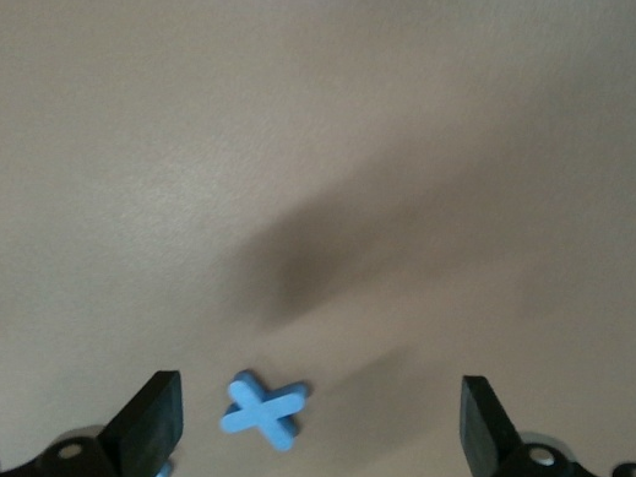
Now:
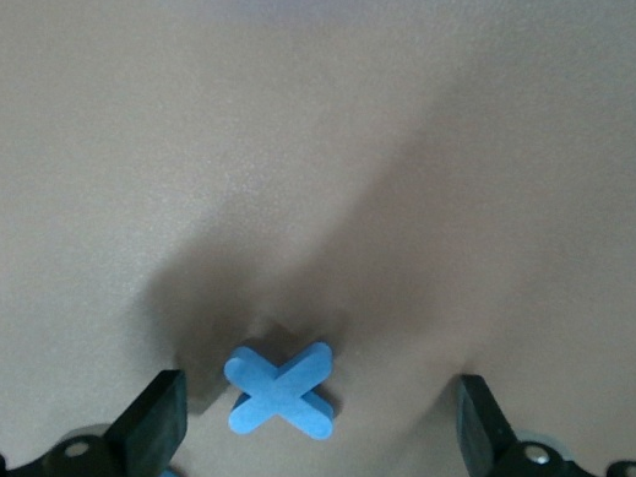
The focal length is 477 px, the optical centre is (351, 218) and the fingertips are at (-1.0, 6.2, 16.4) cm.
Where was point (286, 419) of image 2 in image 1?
[262, 431]
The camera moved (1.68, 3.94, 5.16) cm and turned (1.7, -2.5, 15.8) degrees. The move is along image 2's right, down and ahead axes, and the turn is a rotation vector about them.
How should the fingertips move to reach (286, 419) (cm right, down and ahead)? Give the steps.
In image 1: (262, 431)
Lens distortion: small
Corrected for the turn = (262, 431) rotated by (-1.7, 2.5, -15.8) degrees = (346, 461)
Disparity in x = 346 - 286 = 60 px
Pixels from centre = 346 - 351 = -5 px
Depth = (focal length * move right - pixels from centre * move ahead) / disparity = (477 * 1.68 - (-5) * 5.16) / 60 = (801.36 - (-25.8)) / 60 = 827.16 / 60 = 13.8 cm
Right of the camera = (x - centre x) * depth / focal length = (286 - 351) * 13.8 / 477 = -1.9 cm
Down from the camera = (y - centre y) * depth / focal length = (419 - 218) * 13.8 / 477 = 5.8 cm
Offset = (right, down, depth) - fingertips = (-1.9, 5.8, 13.8) - (-1.0, 6.2, 16.4) = (-0.9, -0.4, -2.6) cm
If I closed now, would that point be between the fingertips? maybe
